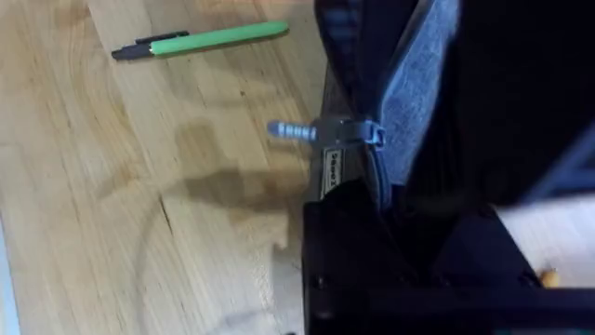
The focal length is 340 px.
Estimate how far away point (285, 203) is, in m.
0.270
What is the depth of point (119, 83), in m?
0.285
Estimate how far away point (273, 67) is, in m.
0.284
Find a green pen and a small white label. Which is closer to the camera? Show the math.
Green pen: at (177, 42), depth ≈ 27.9 cm
Small white label: at (333, 162), depth ≈ 20.0 cm
Compare the depths: 20.0 < 27.9
Answer: small white label
